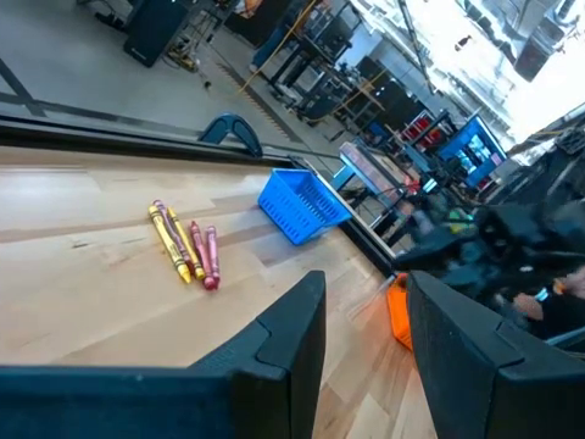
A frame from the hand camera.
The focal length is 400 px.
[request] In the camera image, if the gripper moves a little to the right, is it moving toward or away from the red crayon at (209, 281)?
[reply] away from
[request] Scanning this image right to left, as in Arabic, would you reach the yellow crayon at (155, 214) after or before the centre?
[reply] after
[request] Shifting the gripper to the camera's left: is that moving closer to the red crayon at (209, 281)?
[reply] yes
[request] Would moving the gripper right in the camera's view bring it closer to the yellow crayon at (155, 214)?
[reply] no
